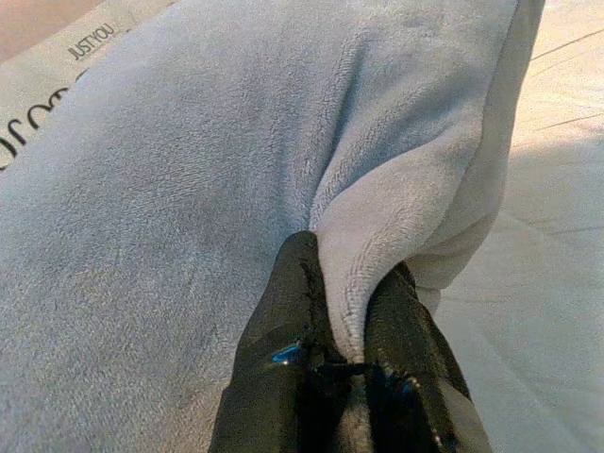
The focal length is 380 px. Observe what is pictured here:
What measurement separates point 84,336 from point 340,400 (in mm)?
55

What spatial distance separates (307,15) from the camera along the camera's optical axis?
11.8 cm

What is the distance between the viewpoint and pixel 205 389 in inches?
3.16

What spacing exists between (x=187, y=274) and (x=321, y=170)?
0.044 meters

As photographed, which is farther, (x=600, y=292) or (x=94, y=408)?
(x=600, y=292)

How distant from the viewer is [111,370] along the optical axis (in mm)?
78

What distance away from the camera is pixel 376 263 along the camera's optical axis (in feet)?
0.224

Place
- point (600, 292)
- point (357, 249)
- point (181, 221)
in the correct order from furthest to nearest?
point (600, 292)
point (181, 221)
point (357, 249)

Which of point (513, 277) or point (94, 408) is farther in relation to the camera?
point (513, 277)

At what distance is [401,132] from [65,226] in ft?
0.284

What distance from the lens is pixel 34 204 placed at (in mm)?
97

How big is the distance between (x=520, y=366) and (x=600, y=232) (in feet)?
0.368

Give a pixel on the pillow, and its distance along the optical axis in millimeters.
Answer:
(190, 209), 98 millimeters

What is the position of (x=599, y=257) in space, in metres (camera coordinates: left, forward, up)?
(-0.198, 0.253, -0.021)

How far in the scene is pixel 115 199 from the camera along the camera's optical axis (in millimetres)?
95

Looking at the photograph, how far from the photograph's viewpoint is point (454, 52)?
0.369 feet

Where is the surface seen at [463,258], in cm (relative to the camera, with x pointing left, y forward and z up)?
(-5.1, 11.9, -1.0)

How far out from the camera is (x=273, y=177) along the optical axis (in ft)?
0.347
